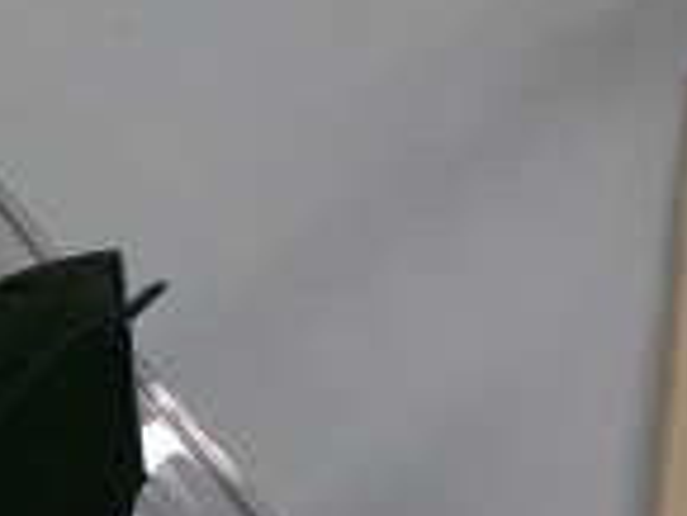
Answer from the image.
Tell me how far into the scene pixel (158,262) sits, measured from the camera.
=> Pixel (158,262) sits about 26.1 cm away.
Tell me how far into the scene pixel (291,480) sits, measured from the camera.
=> Pixel (291,480) sits about 23.2 cm away.
Tell me how far into the scene pixel (599,466) sits, measured from the camera.
=> Pixel (599,466) sits about 23.7 cm away.
Tell me how far into the scene pixel (627,437) sits, measured from the camera.
=> Pixel (627,437) sits about 24.2 cm away.
